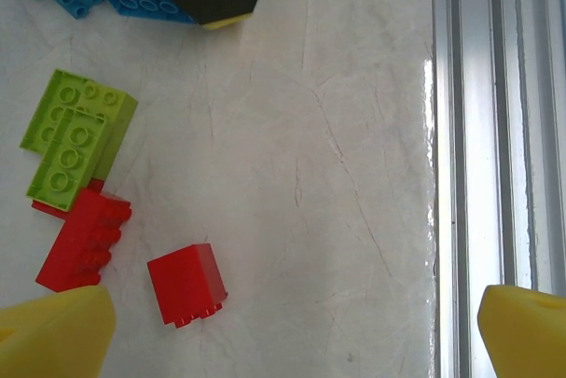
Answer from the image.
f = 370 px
Should you shift left or right to be lined up with the lime green brick @ <77, 143>?
=> Left.
Give the distance from the end effector fingertips to the red lego @ <189, 289>. Roughly is fine.
=> About 14 centimeters.
Would the lime green brick @ <77, 143> remain out ahead of the end effector after it moves 8 centimeters forward?
=> Yes.
